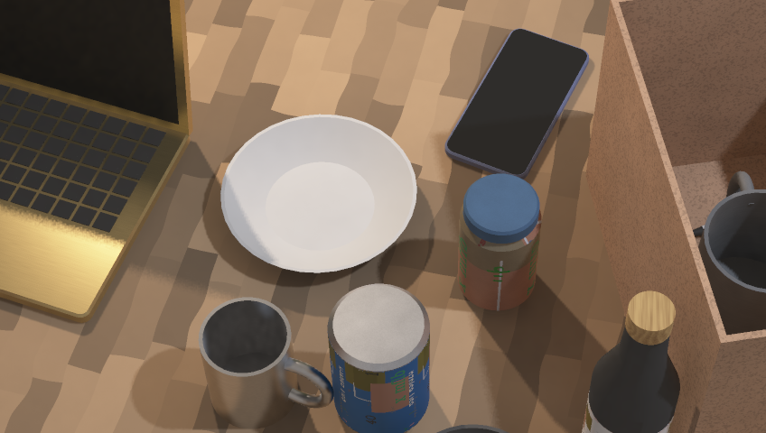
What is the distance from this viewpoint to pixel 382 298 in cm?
117.2

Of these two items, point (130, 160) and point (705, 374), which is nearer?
point (705, 374)

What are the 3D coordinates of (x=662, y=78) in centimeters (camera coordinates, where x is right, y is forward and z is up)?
(22.0, 126.9, 10.9)

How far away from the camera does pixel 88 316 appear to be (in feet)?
4.225

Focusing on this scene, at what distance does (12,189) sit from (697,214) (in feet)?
1.885

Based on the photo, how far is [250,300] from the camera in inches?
47.52

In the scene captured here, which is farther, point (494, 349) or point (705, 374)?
point (494, 349)

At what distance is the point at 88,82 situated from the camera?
138.8cm

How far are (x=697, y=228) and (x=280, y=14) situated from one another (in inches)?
17.09

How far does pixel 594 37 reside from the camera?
4.786 ft

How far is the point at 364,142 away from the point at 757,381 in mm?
438

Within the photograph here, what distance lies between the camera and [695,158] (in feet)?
4.475

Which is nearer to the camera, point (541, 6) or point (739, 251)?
point (739, 251)

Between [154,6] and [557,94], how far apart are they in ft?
1.186

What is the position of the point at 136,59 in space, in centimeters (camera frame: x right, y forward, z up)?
(-20.6, 134.7, 13.1)

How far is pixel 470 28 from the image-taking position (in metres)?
1.468

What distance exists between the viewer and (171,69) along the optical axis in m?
1.340

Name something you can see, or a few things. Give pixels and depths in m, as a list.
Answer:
- phone (517, 104): 1.405 m
